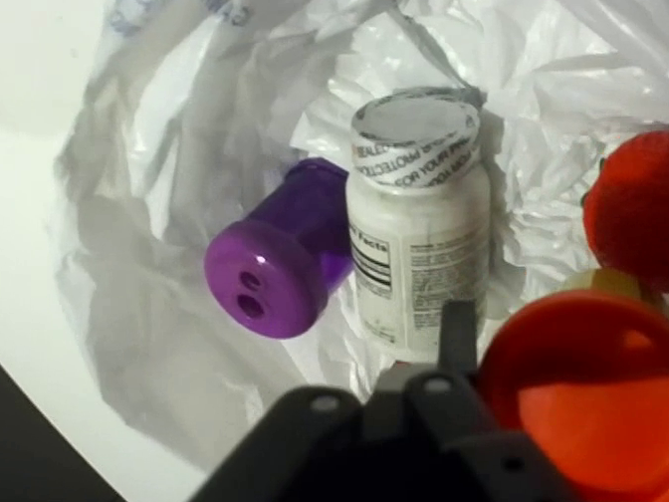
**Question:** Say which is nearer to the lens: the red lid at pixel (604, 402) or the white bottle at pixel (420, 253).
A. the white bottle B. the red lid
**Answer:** B

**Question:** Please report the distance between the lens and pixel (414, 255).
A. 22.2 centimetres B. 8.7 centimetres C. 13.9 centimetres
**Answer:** A

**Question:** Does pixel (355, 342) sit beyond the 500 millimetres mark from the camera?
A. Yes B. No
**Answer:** B

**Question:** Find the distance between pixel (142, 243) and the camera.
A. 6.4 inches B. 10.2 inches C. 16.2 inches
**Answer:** B

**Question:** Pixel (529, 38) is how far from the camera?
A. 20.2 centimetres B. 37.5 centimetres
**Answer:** A

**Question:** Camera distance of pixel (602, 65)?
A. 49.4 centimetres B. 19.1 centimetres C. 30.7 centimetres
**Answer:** B

